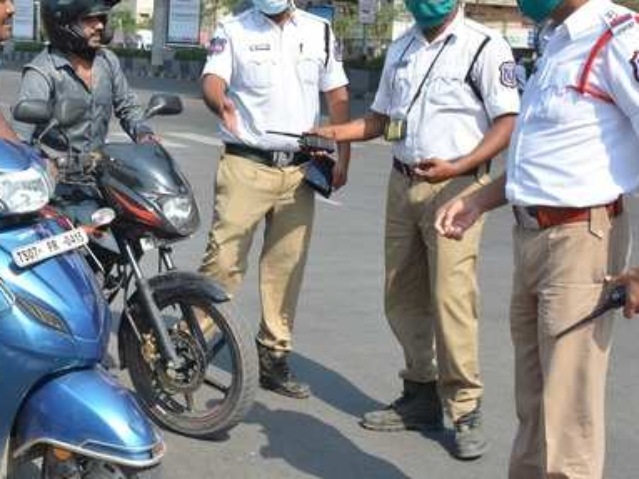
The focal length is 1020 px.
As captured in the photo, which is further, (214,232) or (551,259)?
(214,232)

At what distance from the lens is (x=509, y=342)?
18.8 ft

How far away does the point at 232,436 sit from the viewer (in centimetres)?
418

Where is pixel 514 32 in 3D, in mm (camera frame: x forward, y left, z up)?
(62850, -11808, 12591)

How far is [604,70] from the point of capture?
2.81 m

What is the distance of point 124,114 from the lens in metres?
4.71

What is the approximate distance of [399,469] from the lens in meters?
3.98

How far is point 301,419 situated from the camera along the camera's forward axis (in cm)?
445

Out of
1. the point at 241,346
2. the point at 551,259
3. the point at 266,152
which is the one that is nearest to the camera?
the point at 551,259

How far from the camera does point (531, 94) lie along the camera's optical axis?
3.04 meters

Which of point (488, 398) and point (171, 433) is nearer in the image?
point (171, 433)

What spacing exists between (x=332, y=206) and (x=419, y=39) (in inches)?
231

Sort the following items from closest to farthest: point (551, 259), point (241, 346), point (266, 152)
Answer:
point (551, 259)
point (241, 346)
point (266, 152)

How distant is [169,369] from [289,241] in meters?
0.97

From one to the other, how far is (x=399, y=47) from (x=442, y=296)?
1.05 meters

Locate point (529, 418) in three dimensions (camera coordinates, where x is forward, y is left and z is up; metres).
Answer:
(3.25, -0.65, -0.55)

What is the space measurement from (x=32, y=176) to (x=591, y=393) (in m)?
1.73

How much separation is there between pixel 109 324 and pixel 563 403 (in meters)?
1.36

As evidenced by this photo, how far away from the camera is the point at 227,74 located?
4.60 m

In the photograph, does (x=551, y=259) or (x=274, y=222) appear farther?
(x=274, y=222)

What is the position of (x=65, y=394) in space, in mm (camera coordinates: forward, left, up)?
(2886, 730, -449)

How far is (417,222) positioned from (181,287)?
39.8 inches

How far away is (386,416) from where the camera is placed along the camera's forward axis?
440 cm
